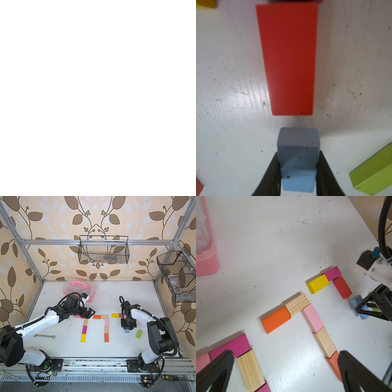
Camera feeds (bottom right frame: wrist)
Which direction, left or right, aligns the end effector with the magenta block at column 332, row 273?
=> right
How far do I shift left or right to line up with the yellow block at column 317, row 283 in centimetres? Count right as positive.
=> +8.3
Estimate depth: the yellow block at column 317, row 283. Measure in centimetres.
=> 29.0
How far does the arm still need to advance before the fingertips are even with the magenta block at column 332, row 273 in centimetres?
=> 24.9
